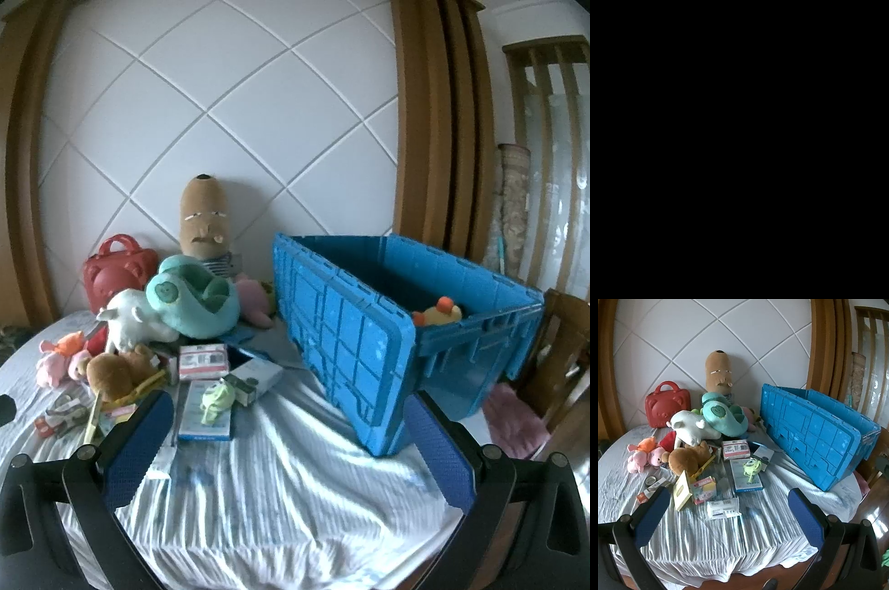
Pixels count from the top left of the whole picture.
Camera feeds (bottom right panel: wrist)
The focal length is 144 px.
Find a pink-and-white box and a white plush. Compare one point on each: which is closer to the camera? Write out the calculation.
Pink-and-white box: pixel (736, 449), depth ≈ 60.3 cm
White plush: pixel (693, 429), depth ≈ 54.8 cm
Compare the depths: 54.8 < 60.3
Closer to the camera: white plush
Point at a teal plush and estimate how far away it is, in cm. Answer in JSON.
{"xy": [726, 418], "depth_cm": 55.5}
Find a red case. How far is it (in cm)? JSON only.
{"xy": [668, 411], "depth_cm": 79.0}
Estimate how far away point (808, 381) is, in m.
0.923
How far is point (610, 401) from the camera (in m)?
0.691
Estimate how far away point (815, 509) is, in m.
0.076
